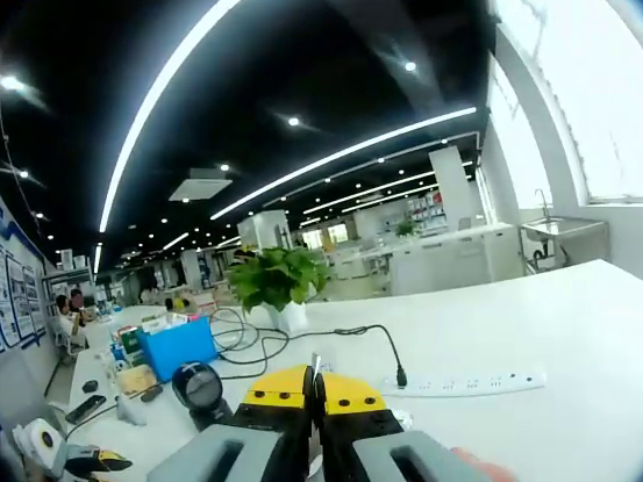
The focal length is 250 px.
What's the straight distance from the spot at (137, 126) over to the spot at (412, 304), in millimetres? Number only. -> 2677
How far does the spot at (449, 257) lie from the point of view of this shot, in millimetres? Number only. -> 921
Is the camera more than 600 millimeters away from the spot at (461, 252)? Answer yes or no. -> Yes
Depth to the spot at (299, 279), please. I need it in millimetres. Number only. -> 796
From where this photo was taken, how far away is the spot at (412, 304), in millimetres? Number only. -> 798
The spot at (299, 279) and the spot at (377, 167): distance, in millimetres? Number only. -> 4651
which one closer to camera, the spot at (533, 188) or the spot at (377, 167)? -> spot at (533, 188)
